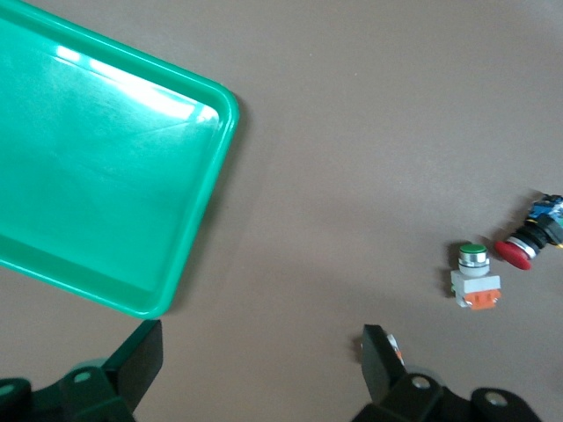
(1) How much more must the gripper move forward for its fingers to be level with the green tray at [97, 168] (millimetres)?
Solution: About 194 millimetres along the axis.
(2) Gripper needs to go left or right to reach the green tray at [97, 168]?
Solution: Confirmed: left.
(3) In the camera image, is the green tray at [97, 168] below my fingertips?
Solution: No.
